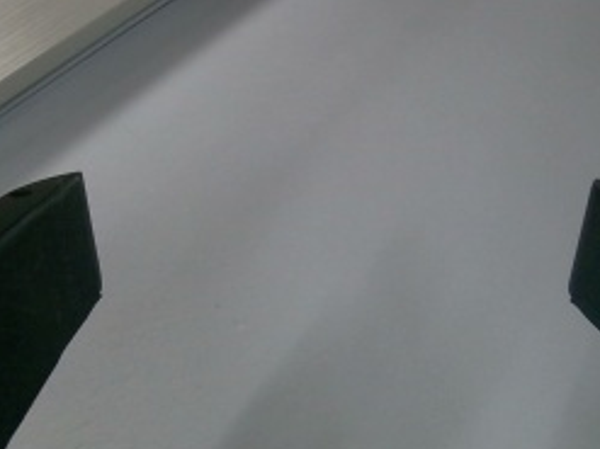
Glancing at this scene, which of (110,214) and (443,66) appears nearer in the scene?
(110,214)

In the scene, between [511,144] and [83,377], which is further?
[511,144]

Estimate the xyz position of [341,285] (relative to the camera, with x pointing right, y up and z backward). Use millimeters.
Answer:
(13, -20, -172)

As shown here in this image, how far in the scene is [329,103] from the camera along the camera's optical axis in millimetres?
220

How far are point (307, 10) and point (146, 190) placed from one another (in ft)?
0.412

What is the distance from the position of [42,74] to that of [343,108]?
0.133 metres

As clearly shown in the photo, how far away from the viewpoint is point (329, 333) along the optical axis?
0.163m

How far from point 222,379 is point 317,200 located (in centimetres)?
7.2

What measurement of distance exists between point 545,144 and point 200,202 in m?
0.133

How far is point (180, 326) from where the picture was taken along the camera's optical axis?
16.6cm

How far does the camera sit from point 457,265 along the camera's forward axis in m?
0.174

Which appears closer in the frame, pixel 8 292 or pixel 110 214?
pixel 8 292

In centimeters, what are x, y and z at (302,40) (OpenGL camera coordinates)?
(0.1, 8.7, -24.5)

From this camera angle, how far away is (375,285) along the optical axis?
0.563ft

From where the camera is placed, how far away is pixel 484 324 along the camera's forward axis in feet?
0.532

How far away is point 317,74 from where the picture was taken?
9.09 inches

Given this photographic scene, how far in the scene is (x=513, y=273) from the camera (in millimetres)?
172

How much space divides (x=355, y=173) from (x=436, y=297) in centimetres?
5.6

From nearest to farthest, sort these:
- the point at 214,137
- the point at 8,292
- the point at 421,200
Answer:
1. the point at 8,292
2. the point at 421,200
3. the point at 214,137

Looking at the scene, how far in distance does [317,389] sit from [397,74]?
0.141 meters

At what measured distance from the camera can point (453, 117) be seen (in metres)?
0.212

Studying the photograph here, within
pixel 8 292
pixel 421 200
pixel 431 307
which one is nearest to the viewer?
pixel 8 292

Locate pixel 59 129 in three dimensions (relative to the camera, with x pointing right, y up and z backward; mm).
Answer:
(-100, 40, -219)
